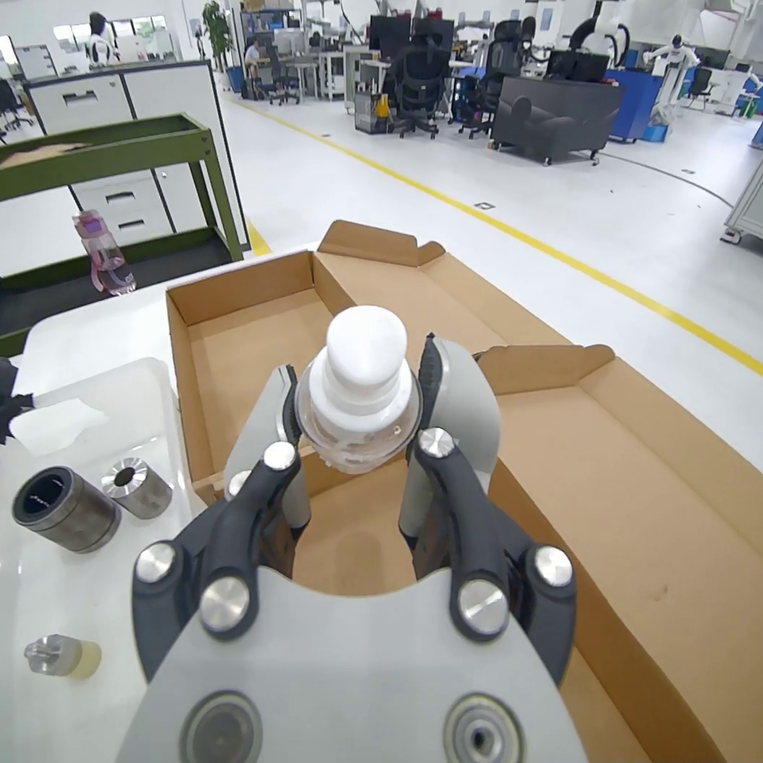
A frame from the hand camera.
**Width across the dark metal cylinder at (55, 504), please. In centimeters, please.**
5.4

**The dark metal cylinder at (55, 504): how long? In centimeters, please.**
8.4

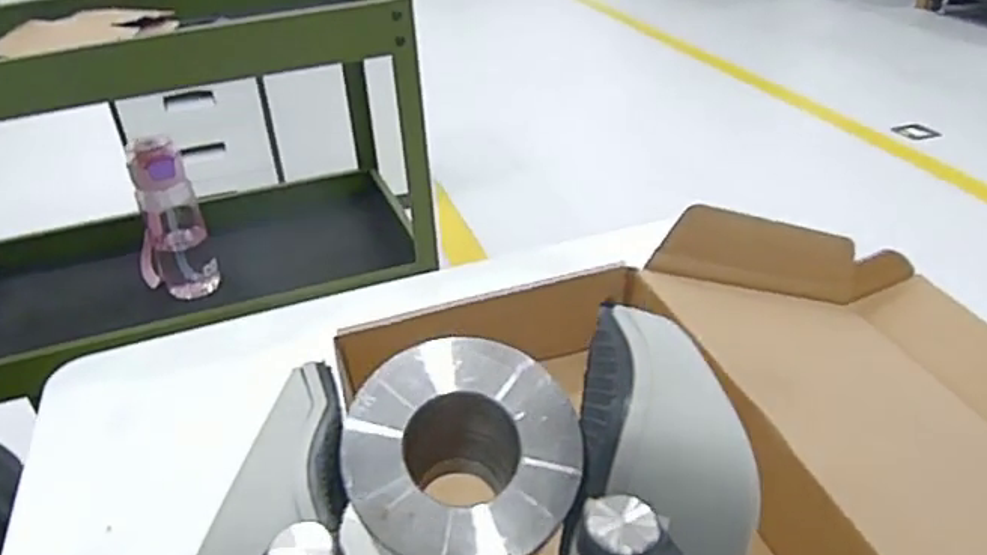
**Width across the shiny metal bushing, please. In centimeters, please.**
3.8

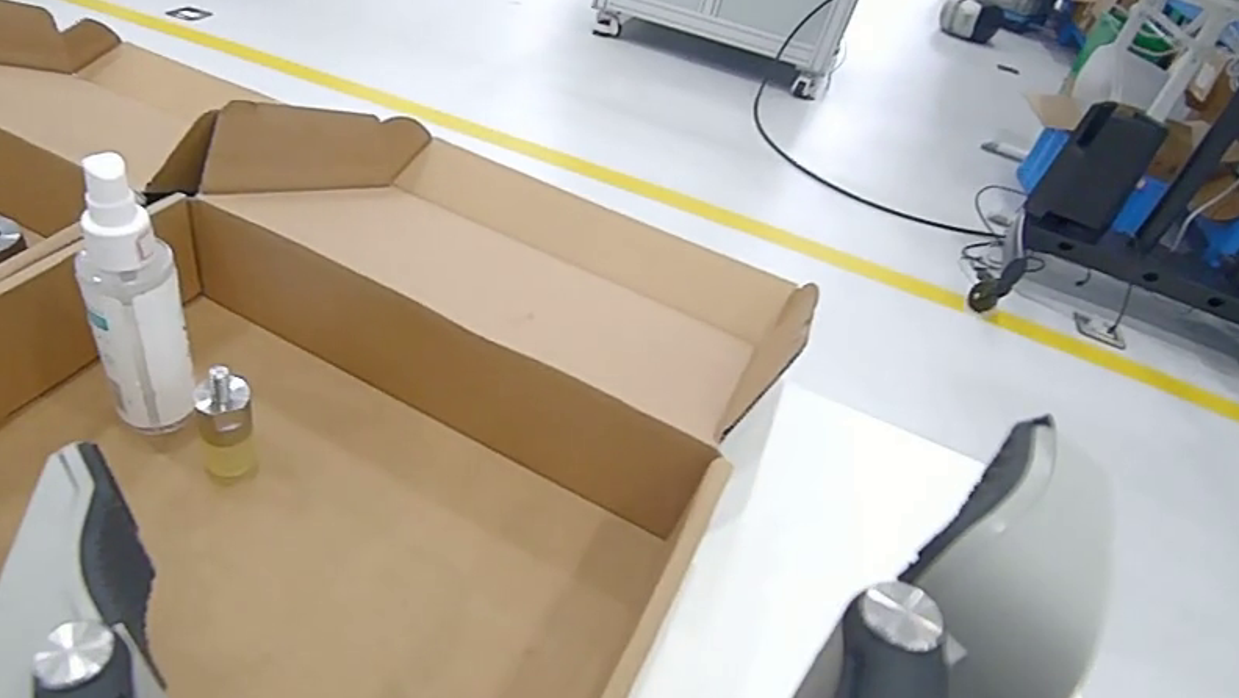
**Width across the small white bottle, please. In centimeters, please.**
4.0

